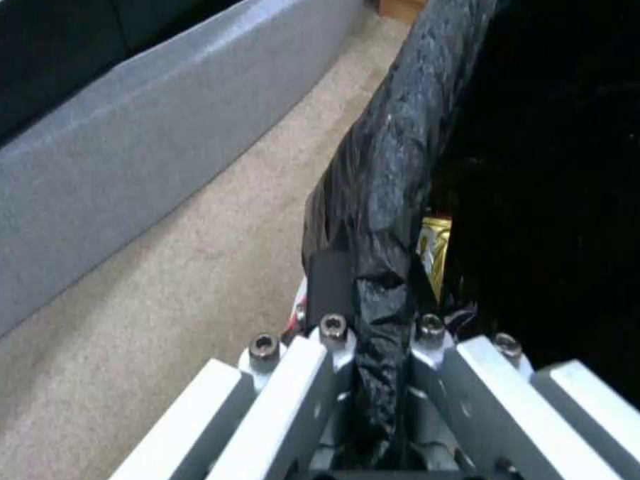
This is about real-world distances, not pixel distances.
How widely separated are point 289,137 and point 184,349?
35.4cm

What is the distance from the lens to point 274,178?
0.612 metres

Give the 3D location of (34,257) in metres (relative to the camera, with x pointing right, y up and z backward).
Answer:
(-0.341, -0.016, -0.416)

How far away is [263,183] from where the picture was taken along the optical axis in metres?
0.604

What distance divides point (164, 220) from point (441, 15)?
0.524 m

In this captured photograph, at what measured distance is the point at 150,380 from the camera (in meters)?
0.428

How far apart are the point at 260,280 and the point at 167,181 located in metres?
0.179

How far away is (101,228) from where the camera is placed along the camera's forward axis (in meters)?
0.470

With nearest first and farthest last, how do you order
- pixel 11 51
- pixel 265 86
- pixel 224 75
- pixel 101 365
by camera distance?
pixel 11 51, pixel 101 365, pixel 224 75, pixel 265 86

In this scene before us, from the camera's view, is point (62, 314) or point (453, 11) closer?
point (453, 11)

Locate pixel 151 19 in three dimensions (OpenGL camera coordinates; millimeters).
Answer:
(-208, 204, -430)

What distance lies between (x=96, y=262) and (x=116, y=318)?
2.84 inches

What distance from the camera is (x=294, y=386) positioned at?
0.252 feet

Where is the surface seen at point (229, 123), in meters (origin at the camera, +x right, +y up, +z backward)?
(-0.147, 0.143, -0.568)

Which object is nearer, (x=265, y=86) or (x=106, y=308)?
(x=106, y=308)

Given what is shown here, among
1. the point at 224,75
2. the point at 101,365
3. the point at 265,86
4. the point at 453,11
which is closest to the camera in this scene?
the point at 453,11

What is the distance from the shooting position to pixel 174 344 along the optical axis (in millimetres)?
453

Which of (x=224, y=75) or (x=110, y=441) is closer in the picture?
(x=110, y=441)

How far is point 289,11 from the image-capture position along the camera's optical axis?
0.576 meters

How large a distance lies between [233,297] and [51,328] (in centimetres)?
23.1

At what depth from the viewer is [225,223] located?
55.7 cm

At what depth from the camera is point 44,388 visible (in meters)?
0.415

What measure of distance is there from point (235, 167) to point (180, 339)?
0.255m
